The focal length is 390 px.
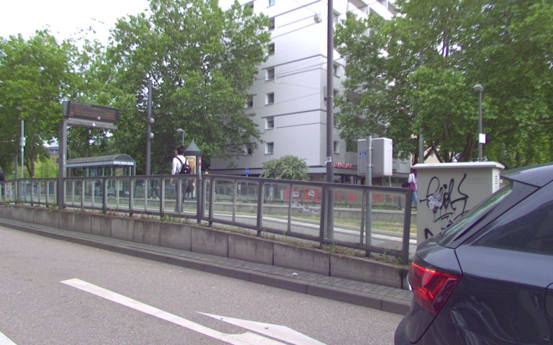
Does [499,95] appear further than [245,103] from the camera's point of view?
No

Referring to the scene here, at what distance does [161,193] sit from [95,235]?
283 cm

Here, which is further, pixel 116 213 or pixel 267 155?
pixel 267 155

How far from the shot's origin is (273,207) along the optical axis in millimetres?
17348

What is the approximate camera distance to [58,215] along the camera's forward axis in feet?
35.6

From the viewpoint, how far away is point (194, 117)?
4123 centimetres

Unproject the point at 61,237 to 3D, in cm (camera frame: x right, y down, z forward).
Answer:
(-551, 162, 955)

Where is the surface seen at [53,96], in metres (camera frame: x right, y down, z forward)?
(-23.47, -7.77, 39.40)

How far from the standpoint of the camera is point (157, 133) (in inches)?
1524

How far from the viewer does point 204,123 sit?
136ft

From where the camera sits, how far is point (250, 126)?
4247cm

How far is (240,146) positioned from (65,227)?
36.2 meters

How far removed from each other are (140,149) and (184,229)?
134ft

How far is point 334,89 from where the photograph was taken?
5751 millimetres

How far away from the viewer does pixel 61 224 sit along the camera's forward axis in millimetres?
10693

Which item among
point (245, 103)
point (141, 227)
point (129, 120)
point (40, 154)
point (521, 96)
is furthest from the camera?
point (40, 154)

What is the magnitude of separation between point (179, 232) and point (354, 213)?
8.82m

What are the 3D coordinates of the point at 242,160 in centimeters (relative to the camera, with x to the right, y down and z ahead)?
(-411, -144, 4617)

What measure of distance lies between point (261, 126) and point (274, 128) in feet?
6.98

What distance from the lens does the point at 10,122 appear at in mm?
47830

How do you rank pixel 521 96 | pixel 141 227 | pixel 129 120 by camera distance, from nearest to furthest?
pixel 141 227
pixel 521 96
pixel 129 120

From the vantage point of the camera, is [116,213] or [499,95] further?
[499,95]

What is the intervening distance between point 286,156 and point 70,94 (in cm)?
2952
